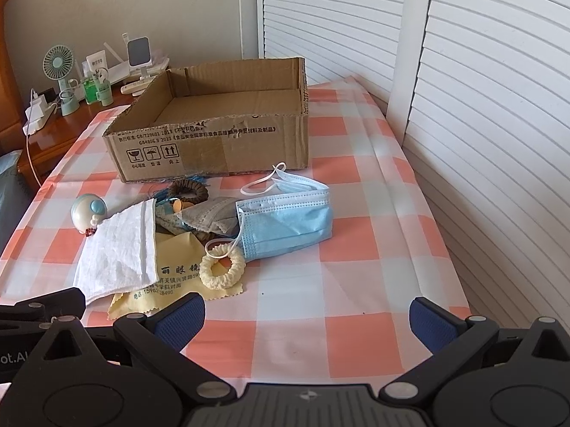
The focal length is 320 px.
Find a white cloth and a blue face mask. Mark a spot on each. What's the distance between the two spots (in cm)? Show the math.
White cloth: at (118, 257), depth ≈ 26.2 cm
Blue face mask: at (289, 221), depth ≈ 28.9 cm
Gap in the image plane ≈ 16.6 cm
Depth gap = 28.9 - 26.2 = 2.7 cm
Total distance = √(gap in the image plane² + depth gap²) = √(16.6² + 2.7²) = 16.8 cm
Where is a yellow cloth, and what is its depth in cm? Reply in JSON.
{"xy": [180, 254], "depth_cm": 28.1}
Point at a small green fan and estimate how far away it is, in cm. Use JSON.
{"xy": [58, 60], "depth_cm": 59.7}
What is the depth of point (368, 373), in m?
0.218
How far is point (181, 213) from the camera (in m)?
0.281
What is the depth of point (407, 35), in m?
0.398
